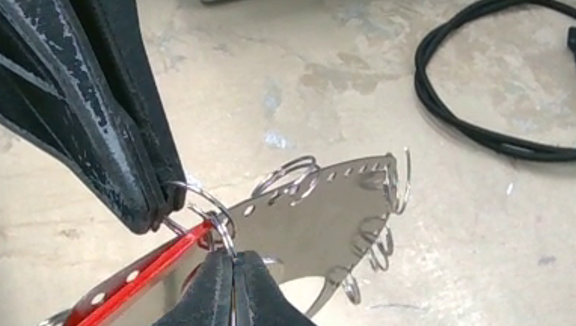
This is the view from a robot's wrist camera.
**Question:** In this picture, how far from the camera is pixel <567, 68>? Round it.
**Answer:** about 50 centimeters

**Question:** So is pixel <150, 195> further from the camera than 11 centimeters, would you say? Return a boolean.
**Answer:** true

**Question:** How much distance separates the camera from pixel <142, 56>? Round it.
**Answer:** about 15 centimeters

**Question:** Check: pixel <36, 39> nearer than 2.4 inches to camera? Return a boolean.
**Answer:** false

